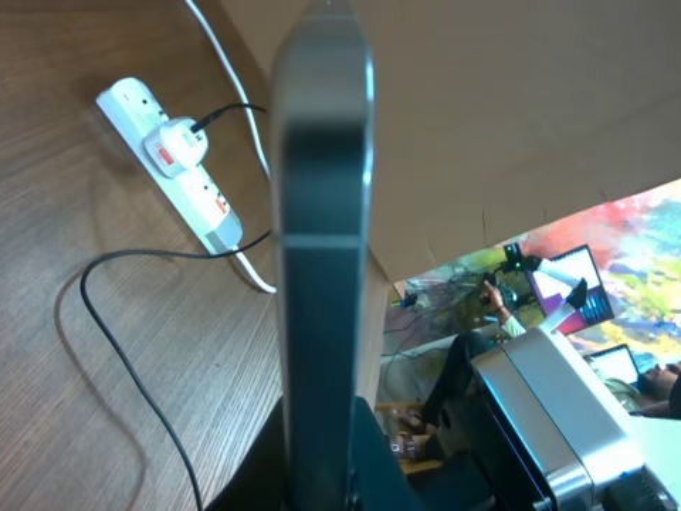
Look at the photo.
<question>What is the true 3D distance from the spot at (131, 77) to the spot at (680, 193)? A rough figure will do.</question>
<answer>2.5 metres.</answer>
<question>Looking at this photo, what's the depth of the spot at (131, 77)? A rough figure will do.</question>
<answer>0.5 metres.</answer>
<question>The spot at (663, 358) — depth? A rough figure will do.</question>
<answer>2.6 metres.</answer>
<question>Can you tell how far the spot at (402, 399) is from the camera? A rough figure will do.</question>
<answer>2.4 metres.</answer>
